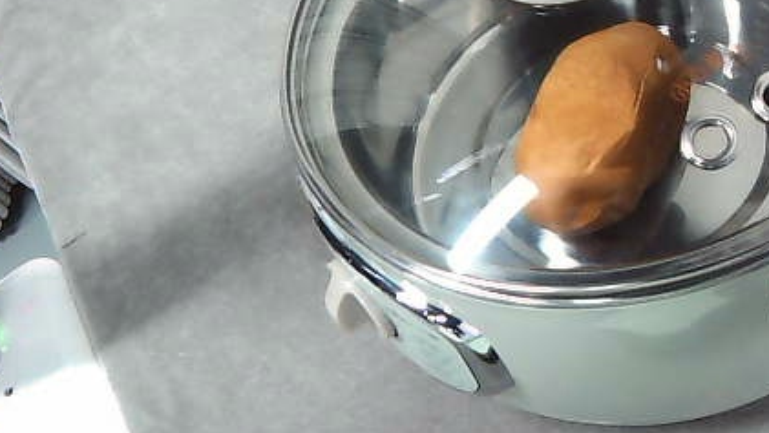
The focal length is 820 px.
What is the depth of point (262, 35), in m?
0.54
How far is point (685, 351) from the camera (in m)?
0.26
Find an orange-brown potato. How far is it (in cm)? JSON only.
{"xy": [605, 119], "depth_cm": 30.8}
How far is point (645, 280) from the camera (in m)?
0.24
